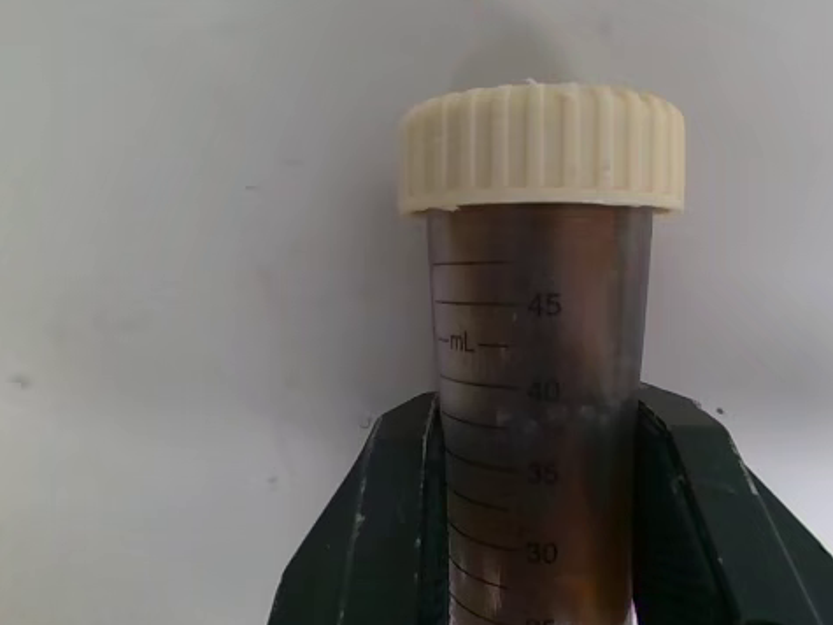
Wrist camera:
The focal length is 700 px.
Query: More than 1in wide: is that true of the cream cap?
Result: Nope.
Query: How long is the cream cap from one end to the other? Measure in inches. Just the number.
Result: 1.2
